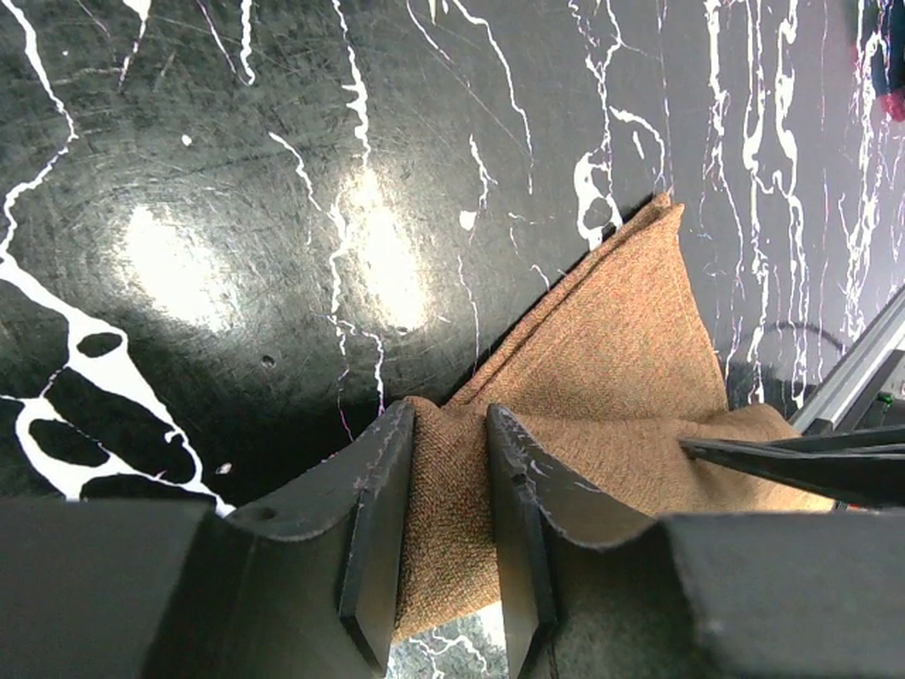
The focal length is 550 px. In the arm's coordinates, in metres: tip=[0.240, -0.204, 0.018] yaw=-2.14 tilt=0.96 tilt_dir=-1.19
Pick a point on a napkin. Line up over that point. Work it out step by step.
Napkin: pixel (624, 368)
Where the gripper would land: (444, 415)
Gap right in the picture ≈ 0.094 m
Gap up in the picture ≈ 0.002 m
Picture right, in the arm's axes = (cos(yaw), sin(yaw)) = (cos(-2.14), sin(-2.14)) = (-0.539, -0.842)
Picture up, in the arm's axes = (-sin(yaw), cos(yaw)) = (0.842, -0.539)
Move = gap right × picture right + gap up × picture up = 0.094 × (-0.539, -0.842) + 0.002 × (0.842, -0.539) = (-0.049, -0.080) m
New position = tip + move = (0.240, -0.204) + (-0.049, -0.080) = (0.191, -0.284) m
Distance to move = √((-0.049)² + (-0.080)²) = 0.094 m
Lined up before moving (within 0.02 m)? 0.094 ≥ 0.02, so no
